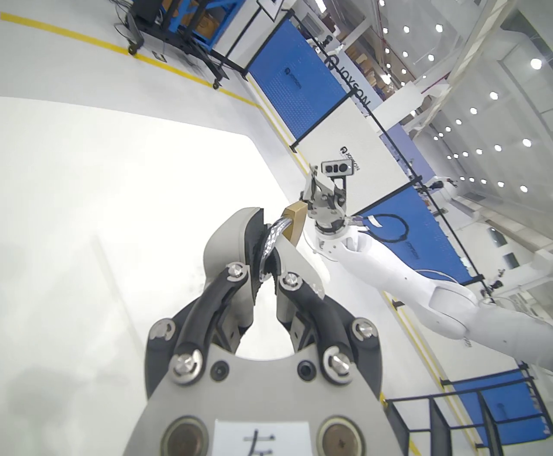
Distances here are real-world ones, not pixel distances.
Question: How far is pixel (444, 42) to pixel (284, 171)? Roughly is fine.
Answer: 4.52 metres

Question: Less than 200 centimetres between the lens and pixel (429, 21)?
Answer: no

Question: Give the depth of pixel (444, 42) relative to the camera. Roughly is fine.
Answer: 3.64 metres

